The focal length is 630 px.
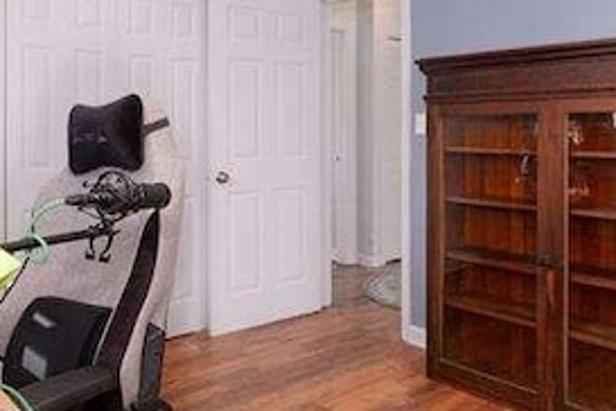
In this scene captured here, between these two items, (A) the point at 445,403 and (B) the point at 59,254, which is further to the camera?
(A) the point at 445,403

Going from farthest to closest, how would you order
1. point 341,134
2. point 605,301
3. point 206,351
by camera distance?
point 341,134
point 206,351
point 605,301

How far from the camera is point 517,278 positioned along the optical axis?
9.60 feet

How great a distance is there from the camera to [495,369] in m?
2.98

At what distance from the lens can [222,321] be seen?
3949 mm

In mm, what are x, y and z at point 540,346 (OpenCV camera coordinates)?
(1013, 601, 2698)

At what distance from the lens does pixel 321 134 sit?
4291 millimetres

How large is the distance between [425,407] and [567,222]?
106 centimetres

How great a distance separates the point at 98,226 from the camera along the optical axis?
1543mm

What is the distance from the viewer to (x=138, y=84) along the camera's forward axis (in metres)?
3.67

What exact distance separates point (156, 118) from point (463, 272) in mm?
1787

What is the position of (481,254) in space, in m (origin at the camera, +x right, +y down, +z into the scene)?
(0.87, 0.23, 3.06)

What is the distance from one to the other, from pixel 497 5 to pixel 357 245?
3.05 m

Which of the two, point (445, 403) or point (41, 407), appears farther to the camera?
point (445, 403)

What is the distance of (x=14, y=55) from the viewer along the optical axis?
3.26 metres

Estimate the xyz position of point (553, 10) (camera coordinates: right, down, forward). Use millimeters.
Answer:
(1198, -947, 2853)

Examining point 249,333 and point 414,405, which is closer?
point 414,405

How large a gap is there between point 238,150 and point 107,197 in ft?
8.07

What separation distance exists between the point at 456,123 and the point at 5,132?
223cm

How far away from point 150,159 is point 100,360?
574 millimetres

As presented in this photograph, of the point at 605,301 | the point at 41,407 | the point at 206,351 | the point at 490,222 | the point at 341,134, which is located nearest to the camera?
the point at 41,407

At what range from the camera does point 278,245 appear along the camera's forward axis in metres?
4.16

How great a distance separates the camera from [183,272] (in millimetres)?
3989
